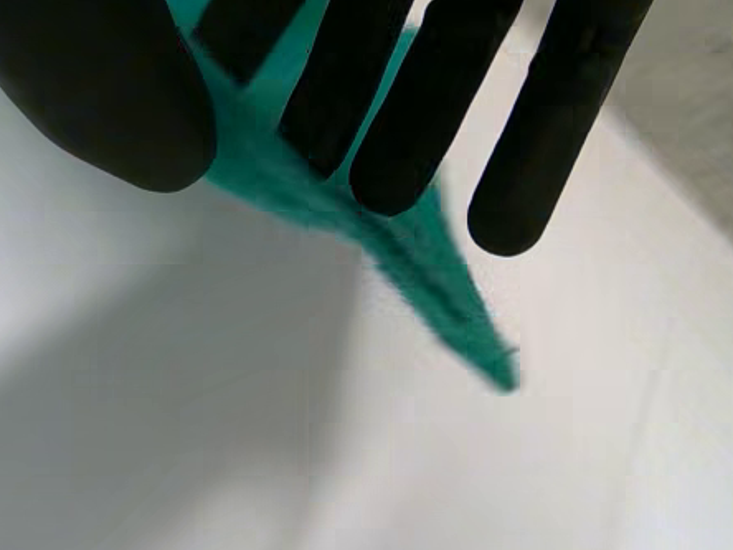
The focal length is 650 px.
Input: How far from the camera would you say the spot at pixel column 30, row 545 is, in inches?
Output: The camera is 8.1 in from the spot at pixel column 30, row 545.
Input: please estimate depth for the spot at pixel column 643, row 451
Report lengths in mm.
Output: That's 424 mm.
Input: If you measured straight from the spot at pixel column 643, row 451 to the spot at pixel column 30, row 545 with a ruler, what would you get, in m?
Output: 0.354 m or so.
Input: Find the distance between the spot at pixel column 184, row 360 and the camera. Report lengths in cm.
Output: Approximately 25.5 cm.
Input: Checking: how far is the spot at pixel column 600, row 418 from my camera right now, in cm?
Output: 40.8 cm.
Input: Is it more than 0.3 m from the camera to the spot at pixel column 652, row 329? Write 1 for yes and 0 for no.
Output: 1
